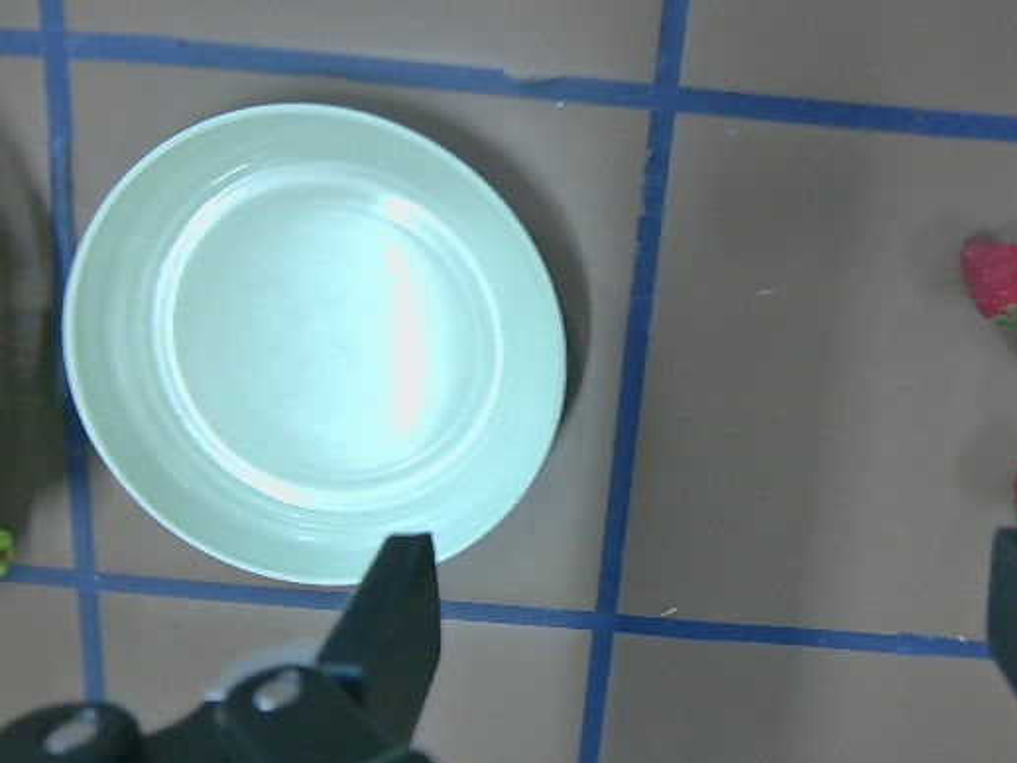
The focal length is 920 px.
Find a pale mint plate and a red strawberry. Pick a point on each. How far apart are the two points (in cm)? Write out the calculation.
Pale mint plate: at (311, 329), depth ≈ 37.7 cm
Red strawberry: at (1012, 280), depth ≈ 35.0 cm
Gap in the image plane ≈ 27.7 cm
Depth gap = 37.7 - 35.0 = 2.7 cm
Distance = √(gap in the image plane² + depth gap²) = √(27.7² + 2.7²) = 27.8 cm
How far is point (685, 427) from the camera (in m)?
0.40
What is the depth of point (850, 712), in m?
0.44
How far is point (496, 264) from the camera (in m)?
0.36
